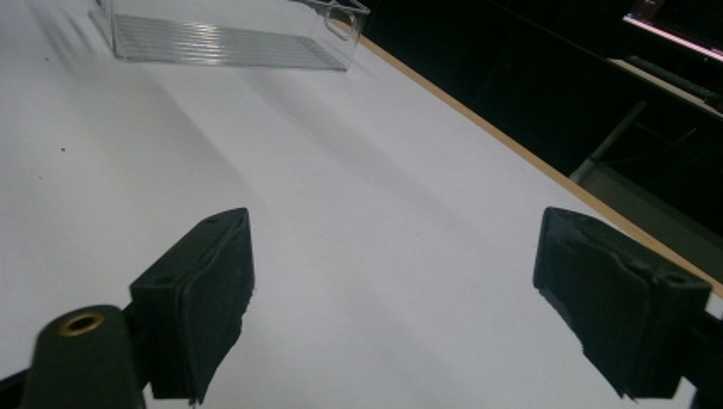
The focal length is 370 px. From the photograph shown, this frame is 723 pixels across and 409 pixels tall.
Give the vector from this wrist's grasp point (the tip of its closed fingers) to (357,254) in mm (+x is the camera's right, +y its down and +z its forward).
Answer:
(-11, 24, 115)

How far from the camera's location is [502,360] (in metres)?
0.205

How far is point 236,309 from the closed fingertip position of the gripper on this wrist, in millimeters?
50

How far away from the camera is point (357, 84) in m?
0.438

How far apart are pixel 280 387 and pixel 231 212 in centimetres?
9.7

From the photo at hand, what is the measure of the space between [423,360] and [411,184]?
15.6cm

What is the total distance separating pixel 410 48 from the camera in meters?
1.618

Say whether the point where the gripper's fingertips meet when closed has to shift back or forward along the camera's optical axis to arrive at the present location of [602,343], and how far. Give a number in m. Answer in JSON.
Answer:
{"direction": "back", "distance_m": 0.038}

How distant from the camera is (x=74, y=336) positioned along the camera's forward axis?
0.181 ft

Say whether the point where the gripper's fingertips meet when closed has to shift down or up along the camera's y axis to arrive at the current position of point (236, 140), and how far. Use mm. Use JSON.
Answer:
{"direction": "up", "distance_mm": 53}

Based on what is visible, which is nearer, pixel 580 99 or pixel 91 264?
pixel 91 264

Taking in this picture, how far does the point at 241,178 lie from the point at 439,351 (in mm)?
159

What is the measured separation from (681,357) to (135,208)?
219 millimetres

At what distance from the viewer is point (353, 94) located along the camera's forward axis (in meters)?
0.411

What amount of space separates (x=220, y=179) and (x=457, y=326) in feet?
0.554

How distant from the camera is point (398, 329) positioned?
7.72 inches

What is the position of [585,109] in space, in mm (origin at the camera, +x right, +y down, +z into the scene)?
(1086, -456, 1778)

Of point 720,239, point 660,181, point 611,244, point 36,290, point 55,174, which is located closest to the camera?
point 611,244

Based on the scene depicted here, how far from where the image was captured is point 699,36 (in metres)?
1.238

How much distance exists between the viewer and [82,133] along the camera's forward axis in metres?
0.221

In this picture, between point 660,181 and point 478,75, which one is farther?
point 660,181

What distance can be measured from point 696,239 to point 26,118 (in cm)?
185.4

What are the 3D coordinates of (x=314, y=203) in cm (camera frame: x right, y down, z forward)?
(-3.1, 0.0, 24.9)

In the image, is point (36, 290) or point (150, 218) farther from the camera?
point (150, 218)

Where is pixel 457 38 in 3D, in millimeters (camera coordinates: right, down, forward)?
(393, -671, 1493)

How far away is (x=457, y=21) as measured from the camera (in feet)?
4.823

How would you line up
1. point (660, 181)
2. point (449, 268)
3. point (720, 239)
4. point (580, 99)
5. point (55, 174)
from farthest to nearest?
point (580, 99) > point (660, 181) > point (720, 239) > point (449, 268) > point (55, 174)
